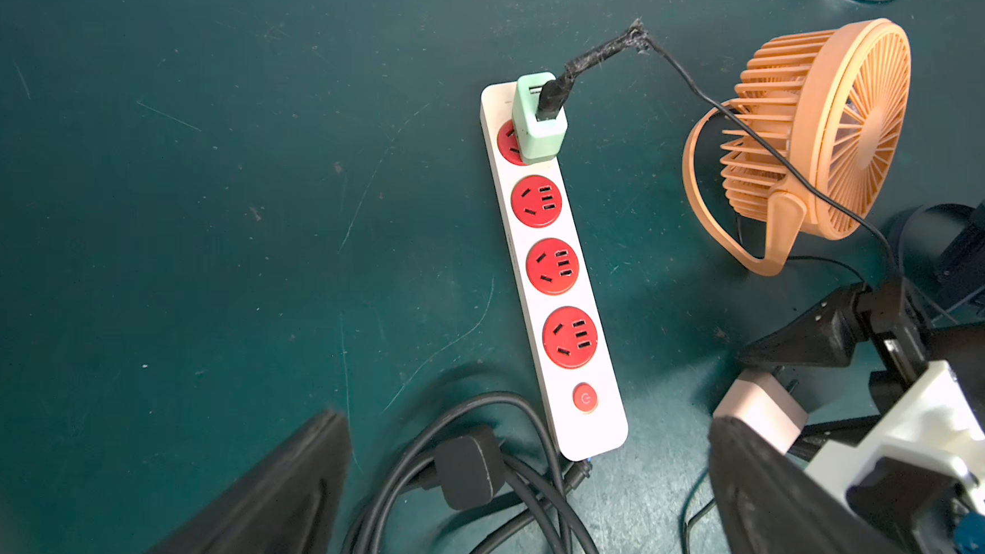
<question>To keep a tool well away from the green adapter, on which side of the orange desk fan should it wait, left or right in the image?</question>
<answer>Right</answer>
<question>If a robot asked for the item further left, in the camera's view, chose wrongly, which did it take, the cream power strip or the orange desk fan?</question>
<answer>The orange desk fan</answer>
